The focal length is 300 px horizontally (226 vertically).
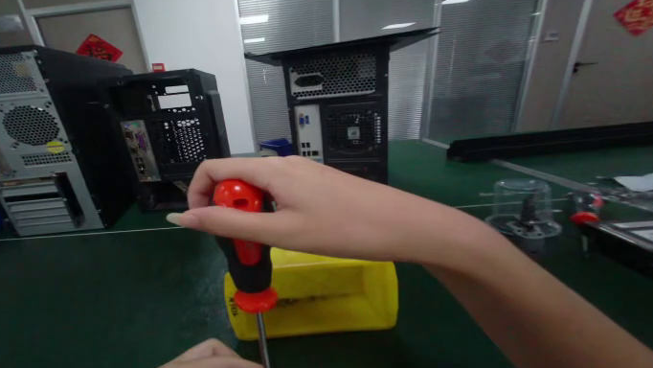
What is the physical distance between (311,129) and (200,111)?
0.672 feet

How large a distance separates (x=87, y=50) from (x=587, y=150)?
148.51 inches

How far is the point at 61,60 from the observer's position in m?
0.412

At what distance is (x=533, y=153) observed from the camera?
0.971 m

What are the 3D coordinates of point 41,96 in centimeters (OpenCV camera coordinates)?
(-44.1, -18.1, 35.6)

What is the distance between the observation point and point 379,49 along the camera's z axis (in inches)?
18.81

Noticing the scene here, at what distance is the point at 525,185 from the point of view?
1.566 feet

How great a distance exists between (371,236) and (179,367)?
0.202m

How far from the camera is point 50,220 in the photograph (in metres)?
0.460

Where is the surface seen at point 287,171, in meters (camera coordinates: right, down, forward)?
(-0.019, -0.008, 0.140)

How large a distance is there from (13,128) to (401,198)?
59.5cm

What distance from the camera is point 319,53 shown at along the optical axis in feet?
1.567

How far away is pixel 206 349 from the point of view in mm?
236

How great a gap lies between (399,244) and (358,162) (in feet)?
1.533

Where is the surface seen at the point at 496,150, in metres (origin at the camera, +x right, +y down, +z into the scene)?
(0.446, -0.131, 0.973)

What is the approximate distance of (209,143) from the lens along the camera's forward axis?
531 mm

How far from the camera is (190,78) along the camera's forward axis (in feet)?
1.481
